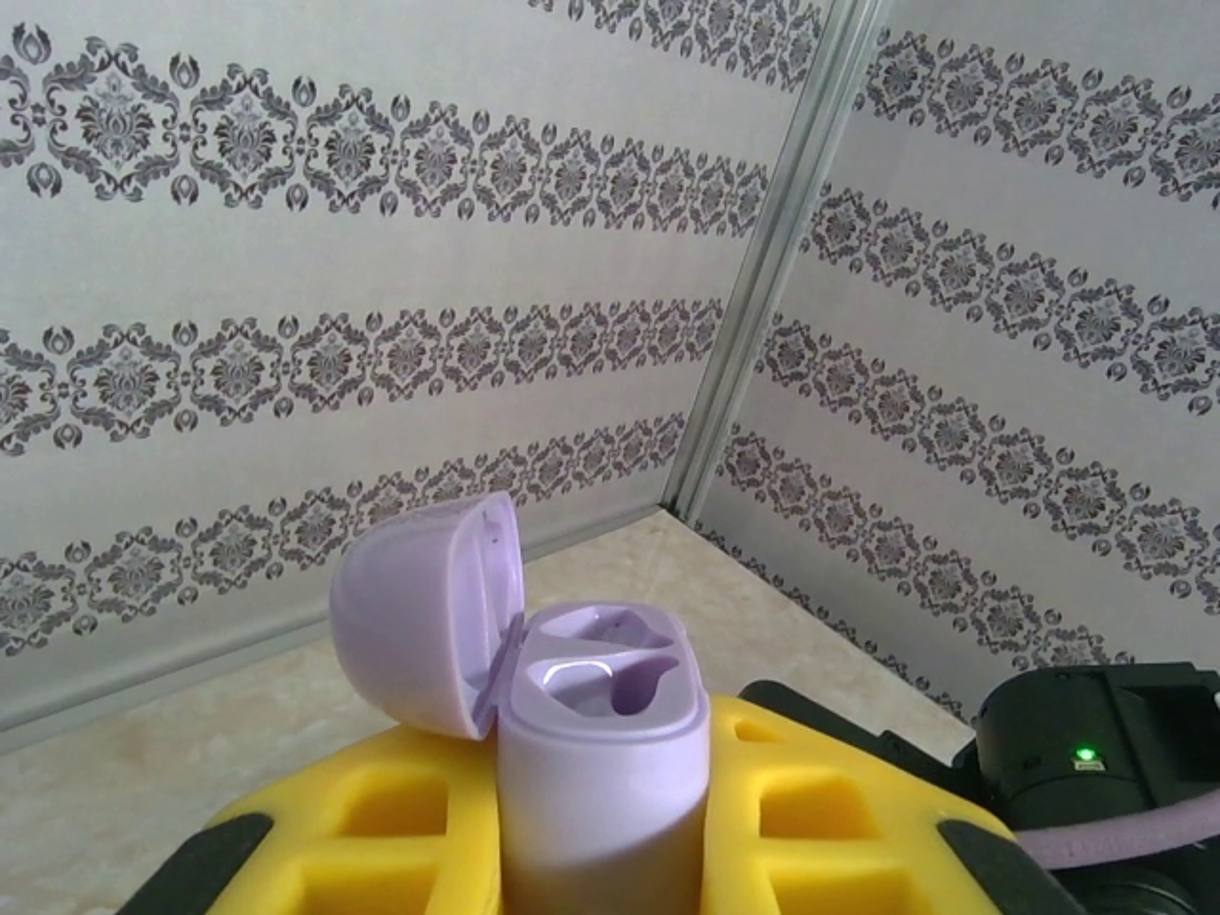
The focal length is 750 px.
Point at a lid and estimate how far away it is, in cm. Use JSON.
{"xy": [429, 586], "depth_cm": 6.6}
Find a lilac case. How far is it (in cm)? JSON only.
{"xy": [591, 687], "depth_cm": 7.7}
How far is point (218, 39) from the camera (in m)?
0.358
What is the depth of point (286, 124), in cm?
39.9
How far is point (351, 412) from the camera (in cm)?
52.3
